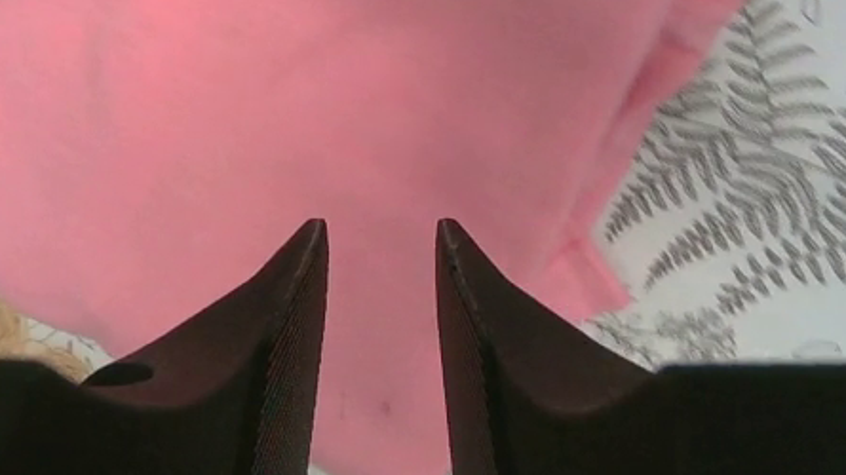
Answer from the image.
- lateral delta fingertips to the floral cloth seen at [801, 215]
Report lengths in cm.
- The left/right displacement of the floral cloth seen at [801, 215] relative to the tool tip is 11.8 centimetres to the right.
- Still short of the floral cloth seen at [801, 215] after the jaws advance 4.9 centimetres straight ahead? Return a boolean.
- False
